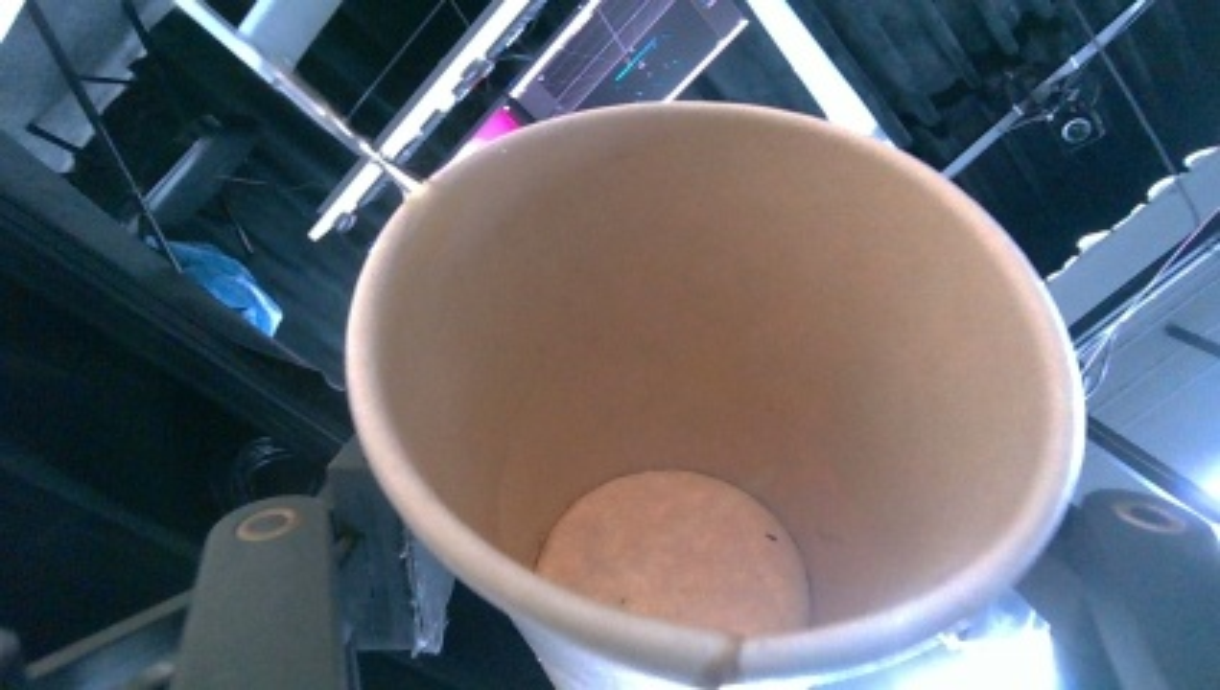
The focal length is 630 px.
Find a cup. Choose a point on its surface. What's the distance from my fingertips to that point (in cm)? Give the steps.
Where the fingertips would meet: at (658, 381), depth ~ 11.2 cm
Cup: at (692, 375), depth ~ 13.3 cm
Ahead = object depth - fingertip depth = 13.3 - 11.2 = 2.1 cm
Right of the fingertips ~ 0.9 cm
Down from the fingertips ~ 0.0 cm
Straight-line distance = sqrt(ahead**2 + right**2 + down**2) = sqrt(2.1**2 + 0.9**2 + 0.0**2) = 2.3 cm
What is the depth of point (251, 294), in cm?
172.6
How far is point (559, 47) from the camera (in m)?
1.733
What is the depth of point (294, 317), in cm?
212.8
